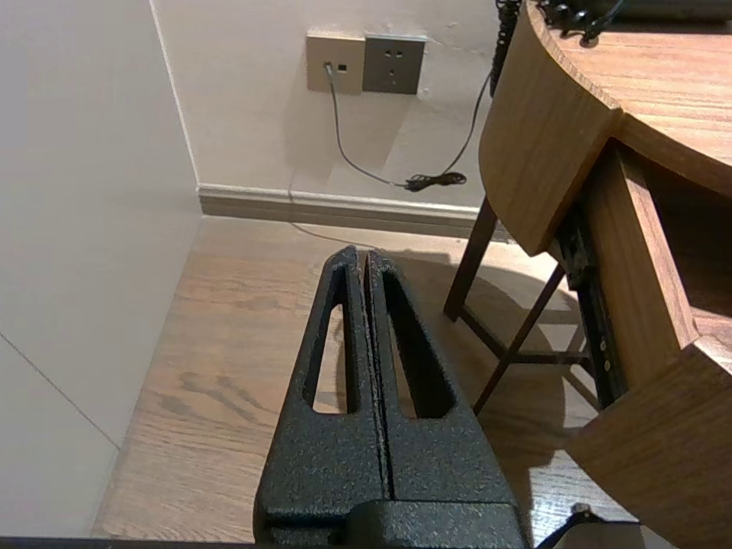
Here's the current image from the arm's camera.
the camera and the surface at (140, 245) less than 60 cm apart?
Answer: No
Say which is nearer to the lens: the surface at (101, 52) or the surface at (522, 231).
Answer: The surface at (522, 231)
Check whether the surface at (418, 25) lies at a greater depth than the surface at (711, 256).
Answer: Yes
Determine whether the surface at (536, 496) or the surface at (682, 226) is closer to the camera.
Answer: The surface at (682, 226)
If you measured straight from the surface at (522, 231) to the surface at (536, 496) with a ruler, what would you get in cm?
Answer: 46.7 cm
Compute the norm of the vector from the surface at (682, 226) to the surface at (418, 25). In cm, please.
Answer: 44.2 cm
